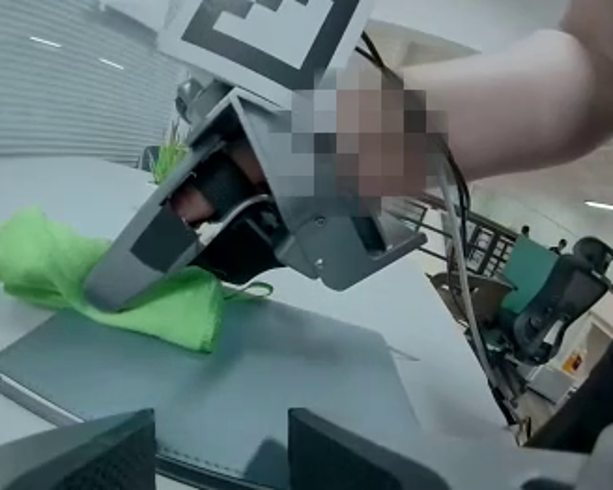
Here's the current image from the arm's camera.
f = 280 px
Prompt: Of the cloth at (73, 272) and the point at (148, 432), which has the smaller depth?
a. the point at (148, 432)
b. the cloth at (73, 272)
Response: a. the point at (148, 432)

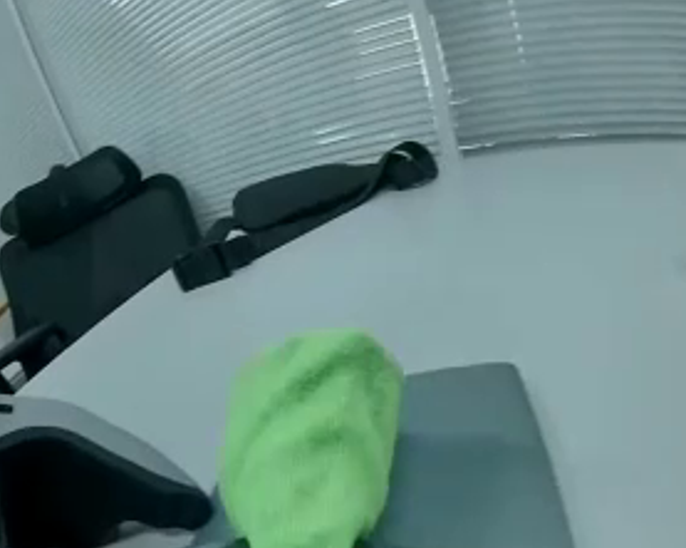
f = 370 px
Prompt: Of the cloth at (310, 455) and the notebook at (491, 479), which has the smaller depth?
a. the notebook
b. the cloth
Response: b. the cloth

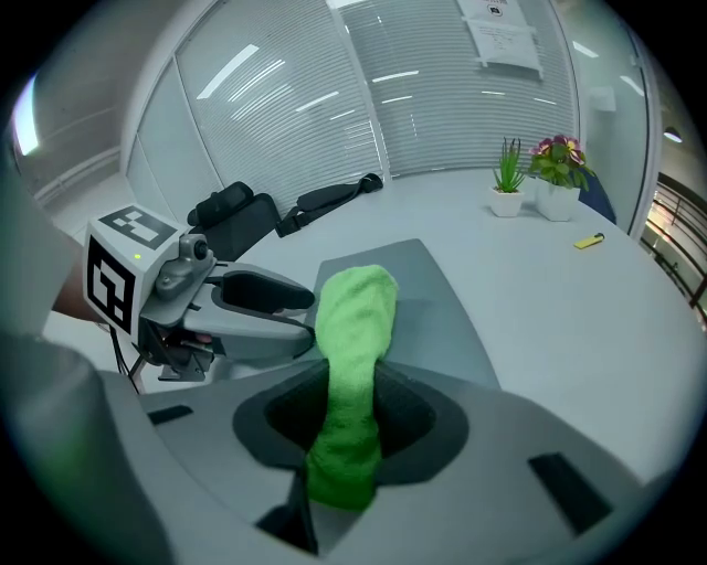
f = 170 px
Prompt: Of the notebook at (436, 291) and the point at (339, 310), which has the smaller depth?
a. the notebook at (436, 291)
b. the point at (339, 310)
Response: b. the point at (339, 310)

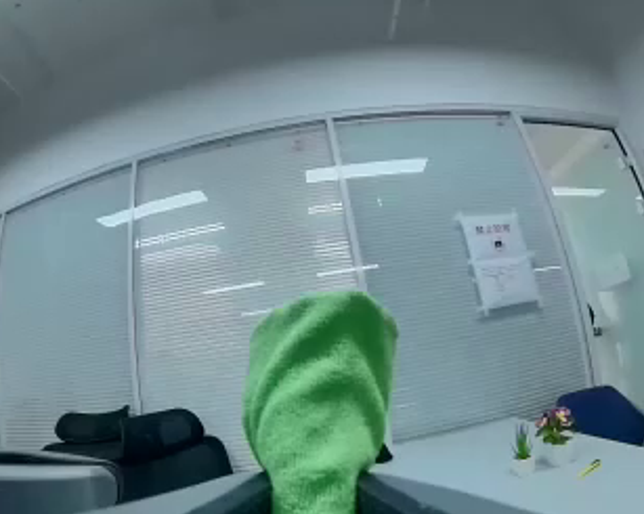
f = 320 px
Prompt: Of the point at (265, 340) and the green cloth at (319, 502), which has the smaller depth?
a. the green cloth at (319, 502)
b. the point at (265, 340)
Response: a. the green cloth at (319, 502)

